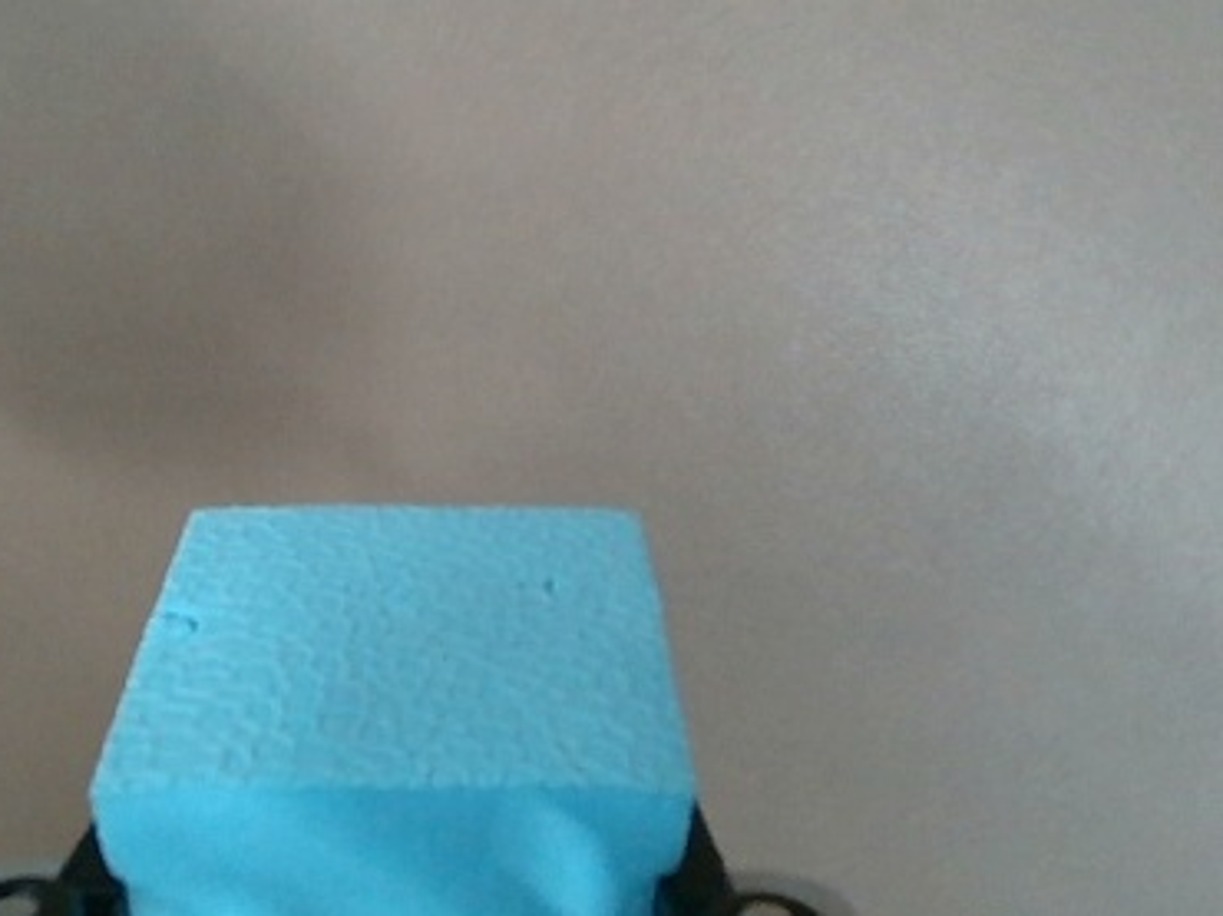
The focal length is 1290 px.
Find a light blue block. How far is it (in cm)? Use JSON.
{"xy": [398, 788], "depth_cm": 11.9}
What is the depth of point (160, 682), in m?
0.132
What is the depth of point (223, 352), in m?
0.269
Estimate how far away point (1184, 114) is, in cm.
25.5
